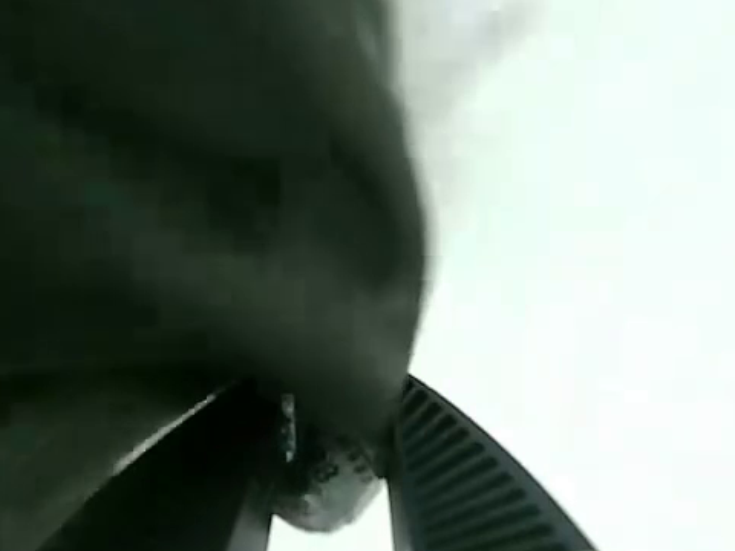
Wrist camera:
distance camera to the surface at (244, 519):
0.094m
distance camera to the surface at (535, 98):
0.127m
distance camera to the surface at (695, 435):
0.154m
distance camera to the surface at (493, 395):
0.148m
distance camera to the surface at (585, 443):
0.153m
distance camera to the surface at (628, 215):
0.136m
